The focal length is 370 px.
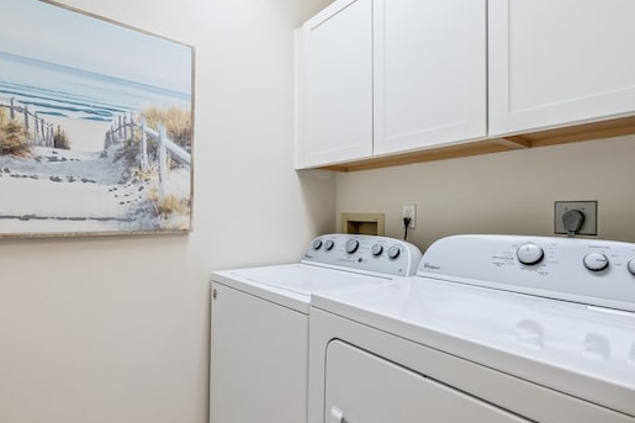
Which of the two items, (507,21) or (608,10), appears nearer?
(608,10)

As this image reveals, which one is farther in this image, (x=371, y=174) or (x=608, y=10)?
(x=371, y=174)

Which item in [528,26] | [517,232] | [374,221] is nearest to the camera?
[528,26]

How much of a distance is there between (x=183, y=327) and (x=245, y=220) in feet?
1.78

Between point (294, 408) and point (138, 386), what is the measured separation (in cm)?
71

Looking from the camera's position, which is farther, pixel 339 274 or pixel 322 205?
pixel 322 205

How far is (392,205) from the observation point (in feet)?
5.98

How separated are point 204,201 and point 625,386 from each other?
1.43 m

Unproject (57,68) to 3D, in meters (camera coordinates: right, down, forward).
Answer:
(-0.88, -0.48, 1.19)

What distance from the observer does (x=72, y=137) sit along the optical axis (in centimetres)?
122

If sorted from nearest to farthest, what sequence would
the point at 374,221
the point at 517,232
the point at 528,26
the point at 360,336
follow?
1. the point at 360,336
2. the point at 528,26
3. the point at 517,232
4. the point at 374,221

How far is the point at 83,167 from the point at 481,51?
1.38 metres

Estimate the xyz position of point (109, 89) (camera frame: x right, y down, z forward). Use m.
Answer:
(-0.77, -0.45, 1.31)

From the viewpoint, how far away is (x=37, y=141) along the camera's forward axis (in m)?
1.16

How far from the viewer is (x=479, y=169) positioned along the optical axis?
1.53 meters

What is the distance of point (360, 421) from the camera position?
35.0 inches

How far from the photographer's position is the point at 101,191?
1289 millimetres

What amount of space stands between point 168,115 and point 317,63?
758 mm

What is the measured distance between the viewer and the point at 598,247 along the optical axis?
1043mm

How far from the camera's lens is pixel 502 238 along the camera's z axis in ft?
4.07

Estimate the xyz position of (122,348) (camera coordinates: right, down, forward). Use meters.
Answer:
(-0.75, 0.53, 1.38)

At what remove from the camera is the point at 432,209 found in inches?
65.8

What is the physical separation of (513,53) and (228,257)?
4.33ft
